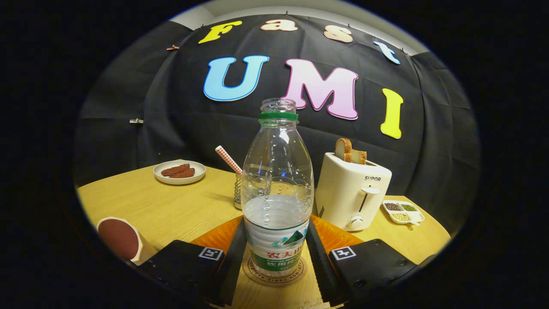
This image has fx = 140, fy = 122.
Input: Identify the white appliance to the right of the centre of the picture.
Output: It is a white toaster with bread sticking out of the top.
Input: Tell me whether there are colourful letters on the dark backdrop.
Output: Yes, there are colourful letters on the dark backdrop.
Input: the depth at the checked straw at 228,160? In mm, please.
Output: 234
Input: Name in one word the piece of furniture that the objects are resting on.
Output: Table
